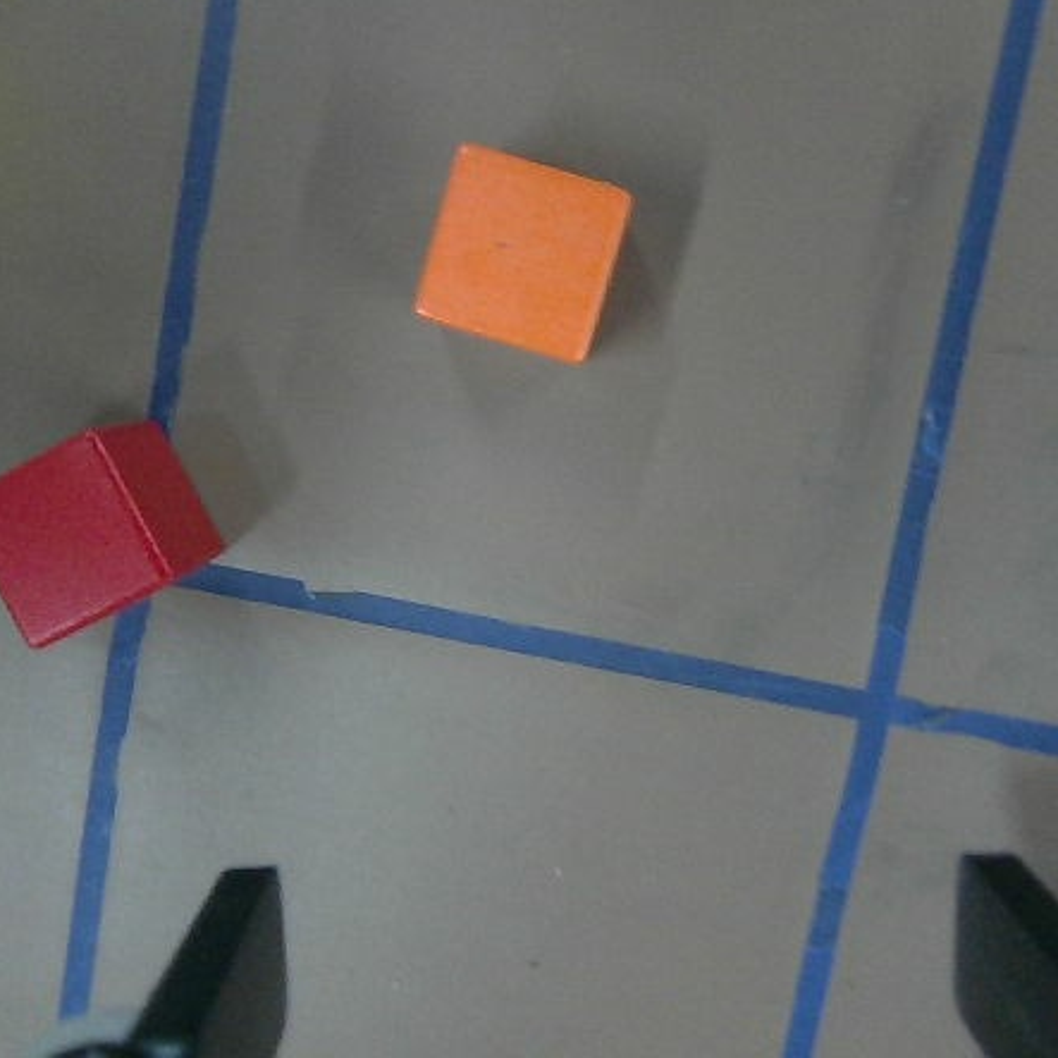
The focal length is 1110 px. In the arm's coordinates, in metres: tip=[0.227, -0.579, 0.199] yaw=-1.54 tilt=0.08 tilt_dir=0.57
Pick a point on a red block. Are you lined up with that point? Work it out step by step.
Red block: pixel (99, 521)
Where the gripper would land: (596, 637)
Gap right in the picture ≈ -0.139 m
Gap up in the picture ≈ 0.044 m
Picture right, in the arm's axes = (cos(yaw), sin(yaw)) = (cos(-1.54), sin(-1.54)) = (0.031, -1.000)
Picture up, in the arm's axes = (-sin(yaw), cos(yaw)) = (1.000, 0.031)
Move = gap right × picture right + gap up × picture up = -0.139 × (0.031, -1.000) + 0.044 × (1.000, 0.031) = (0.040, 0.140) m
Target = tip + move = (0.227, -0.579) + (0.040, 0.140) = (0.267, -0.439) m
Length of the move = √(0.040² + 0.140²) = 0.146 m
Lined up (within 0.02 m)? 0.146 ≥ 0.02, so no
